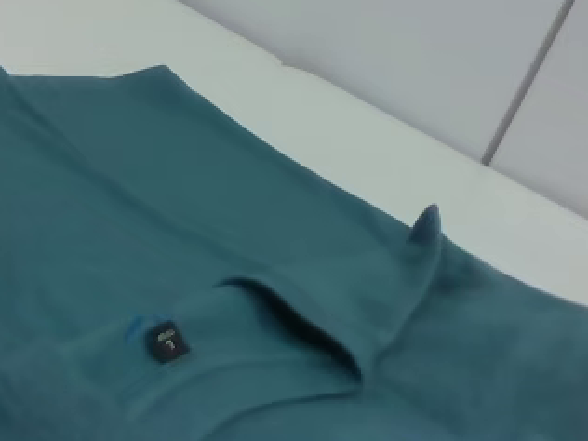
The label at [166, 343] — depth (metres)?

0.440 metres

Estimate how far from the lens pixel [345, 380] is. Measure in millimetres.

476 millimetres

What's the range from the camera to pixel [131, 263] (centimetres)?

49.3 centimetres

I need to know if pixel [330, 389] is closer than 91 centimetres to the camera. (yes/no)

yes

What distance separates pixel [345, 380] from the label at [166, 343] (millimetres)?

81 millimetres

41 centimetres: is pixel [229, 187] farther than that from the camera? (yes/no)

yes

